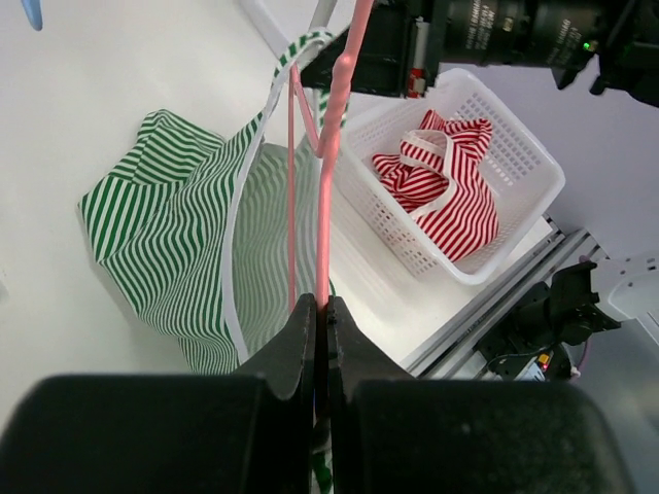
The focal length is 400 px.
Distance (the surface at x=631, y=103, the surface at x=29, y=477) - 85.2 cm.
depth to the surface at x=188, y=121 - 54.6 cm.
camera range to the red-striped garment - 52.8 cm.
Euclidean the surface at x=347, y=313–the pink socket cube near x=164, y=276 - Not in frame.
